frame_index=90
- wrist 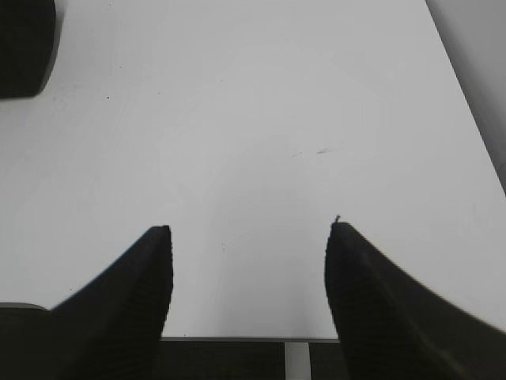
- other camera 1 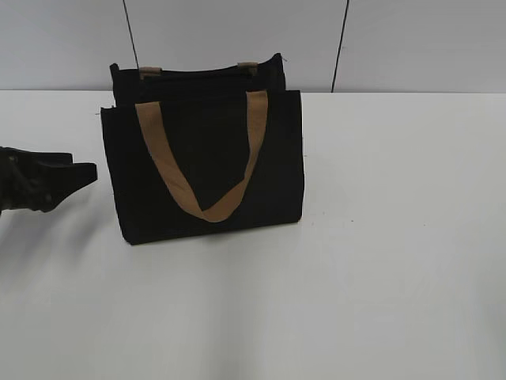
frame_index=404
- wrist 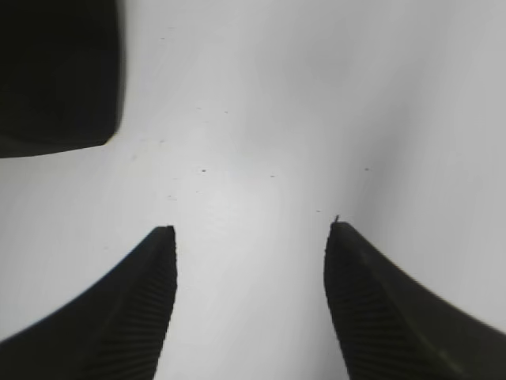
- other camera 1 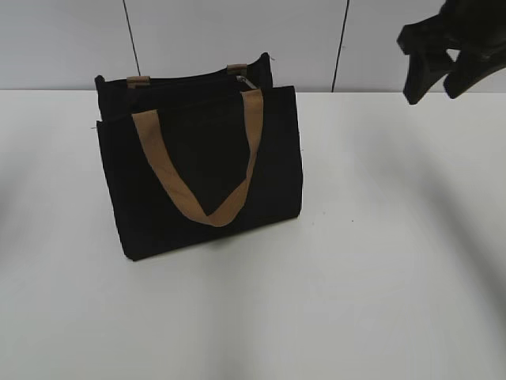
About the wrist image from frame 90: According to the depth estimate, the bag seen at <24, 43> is 389 millimetres from the camera.
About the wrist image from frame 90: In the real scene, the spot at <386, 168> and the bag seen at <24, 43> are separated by 380 millimetres, point to point.
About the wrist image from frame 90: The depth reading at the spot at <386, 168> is 386 millimetres.
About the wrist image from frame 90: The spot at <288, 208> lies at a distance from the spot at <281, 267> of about 57 millimetres.
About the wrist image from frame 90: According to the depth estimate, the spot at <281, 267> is 329 millimetres from the camera.
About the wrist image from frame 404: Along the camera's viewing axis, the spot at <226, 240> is 316 millimetres out.
